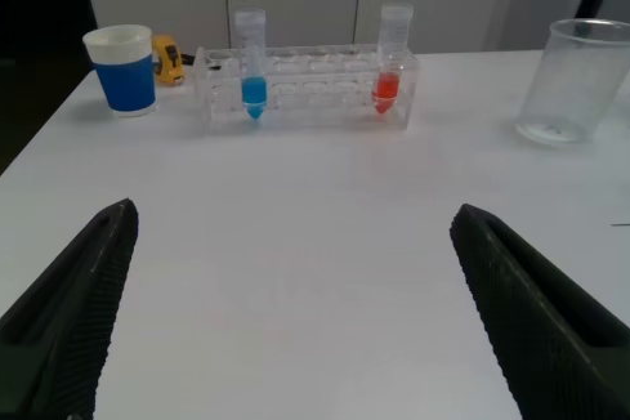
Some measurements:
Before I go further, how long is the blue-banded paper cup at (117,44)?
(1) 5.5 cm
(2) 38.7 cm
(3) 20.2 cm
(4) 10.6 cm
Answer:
(4) 10.6 cm
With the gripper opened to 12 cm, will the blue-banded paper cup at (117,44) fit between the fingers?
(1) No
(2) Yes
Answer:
(2) Yes
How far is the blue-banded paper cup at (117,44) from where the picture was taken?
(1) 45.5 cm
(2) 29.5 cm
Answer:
(1) 45.5 cm
